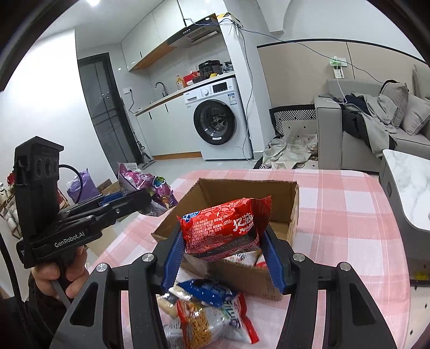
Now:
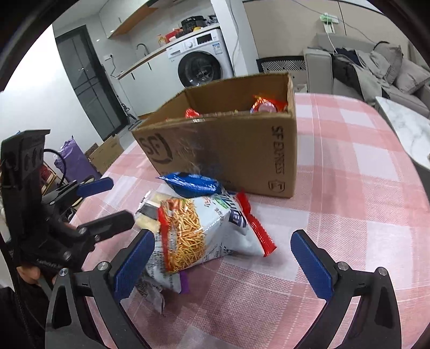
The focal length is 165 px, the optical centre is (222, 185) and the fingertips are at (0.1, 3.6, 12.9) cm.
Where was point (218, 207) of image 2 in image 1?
[222, 316]
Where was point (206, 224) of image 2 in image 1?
[213, 327]
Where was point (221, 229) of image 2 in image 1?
[223, 329]
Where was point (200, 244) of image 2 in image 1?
[208, 338]
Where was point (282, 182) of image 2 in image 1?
[273, 294]
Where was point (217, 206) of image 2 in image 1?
[221, 316]
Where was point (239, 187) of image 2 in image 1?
[239, 290]
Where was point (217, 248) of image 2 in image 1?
[219, 337]
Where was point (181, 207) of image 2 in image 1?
[196, 312]
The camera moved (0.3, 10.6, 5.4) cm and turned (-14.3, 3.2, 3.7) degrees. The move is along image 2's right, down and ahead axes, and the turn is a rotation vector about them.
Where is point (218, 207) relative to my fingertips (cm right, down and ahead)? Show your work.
Match in image 1: (222, 316)
Lens distortion: too large to triangulate
Estimated depth ~ 14.8 cm
Right of the camera = (x - centre x) * depth / focal length = (218 - 222) * 14.8 / 165 = -0.4 cm
Down from the camera = (y - centre y) * depth / focal length = (207 - 185) * 14.8 / 165 = 2.0 cm
From the fingertips = (right, down, depth) - fingertips = (-0.4, 2.0, 14.8) - (0.1, 3.6, 12.9) = (-0.5, -1.6, 1.9) cm
Would the fingertips close on that exact spot? no
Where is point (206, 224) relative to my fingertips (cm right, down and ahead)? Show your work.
Match in image 1: (213, 327)
Lens distortion: too large to triangulate
Estimated depth ~ 13.6 cm
Right of the camera = (x - centre x) * depth / focal length = (206 - 222) * 13.6 / 165 = -1.3 cm
Down from the camera = (y - centre y) * depth / focal length = (224 - 185) * 13.6 / 165 = 3.2 cm
From the fingertips = (right, down, depth) - fingertips = (-1.3, 3.2, 13.6) - (0.1, 3.6, 12.9) = (-1.4, -0.4, 0.7) cm
Would the fingertips close on that exact spot? maybe
